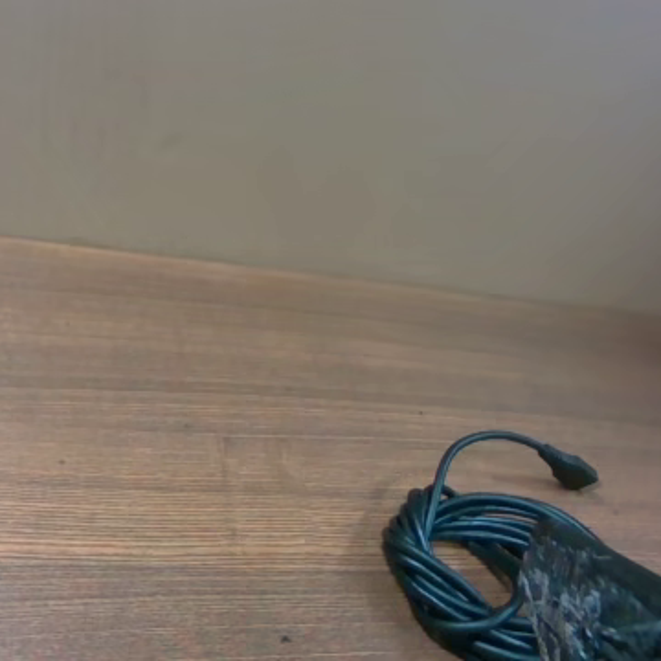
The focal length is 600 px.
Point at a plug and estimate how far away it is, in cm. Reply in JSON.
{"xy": [573, 474], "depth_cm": 40.1}
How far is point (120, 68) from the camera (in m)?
0.528
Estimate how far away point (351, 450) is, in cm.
40.3
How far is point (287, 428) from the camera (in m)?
0.410
